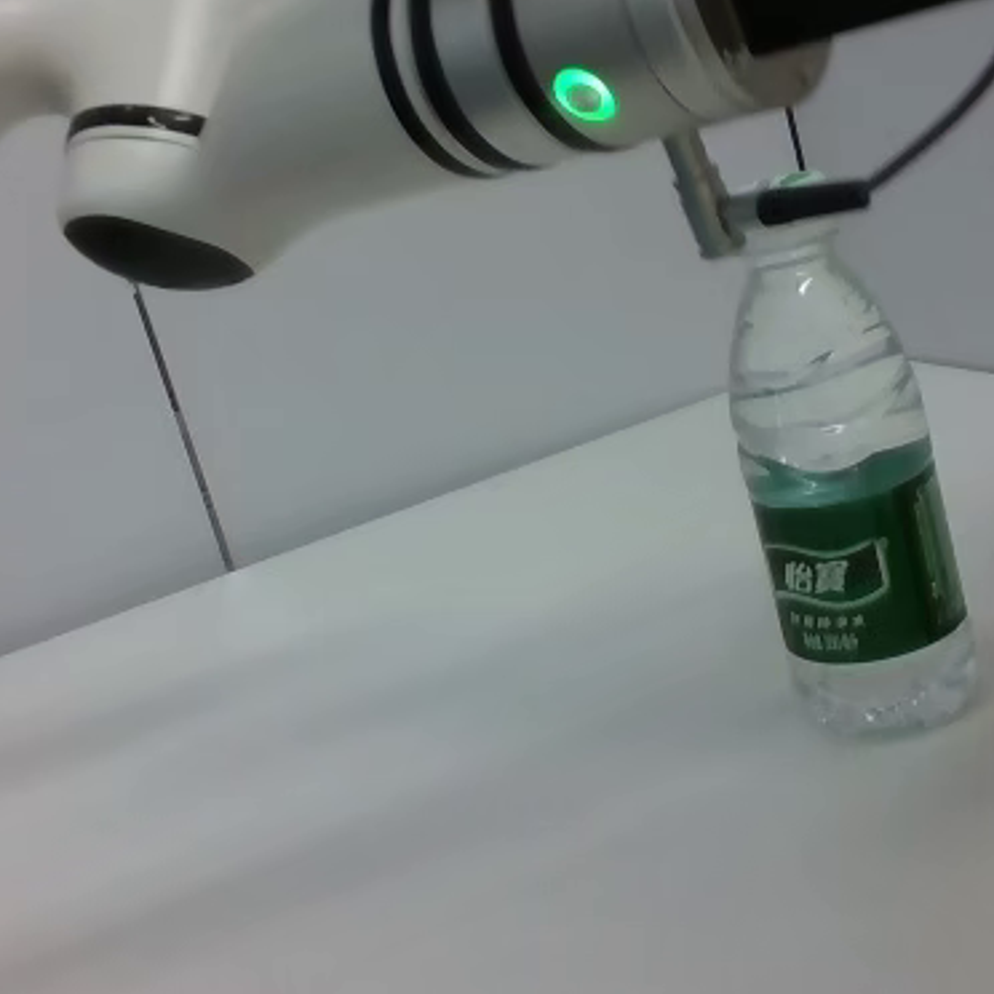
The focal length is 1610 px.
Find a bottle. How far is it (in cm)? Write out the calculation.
Location: (826, 412)
Edges: (788, 229), (894, 728)
Size in the image = sqrt((894 - 788)**2 + (728 - 229)**2) = 510 px
Real size ~ 16.3 cm
Depth = focal length * real size / size in the image = 1610 * 16.3 / 510 = 51.5 cm
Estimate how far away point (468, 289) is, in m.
0.958
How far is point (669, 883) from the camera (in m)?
0.473
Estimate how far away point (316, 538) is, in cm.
95.0
